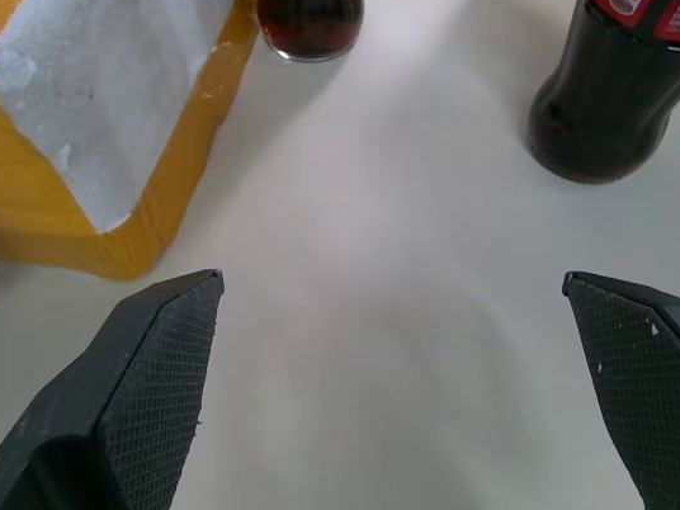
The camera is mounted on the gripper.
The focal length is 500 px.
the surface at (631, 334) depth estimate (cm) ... 8.0
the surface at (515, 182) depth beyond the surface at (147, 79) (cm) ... 4.4
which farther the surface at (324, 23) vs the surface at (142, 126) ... surface at (324, 23)
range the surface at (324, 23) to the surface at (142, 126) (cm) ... 11.2
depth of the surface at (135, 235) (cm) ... 18.8
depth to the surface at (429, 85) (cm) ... 25.6
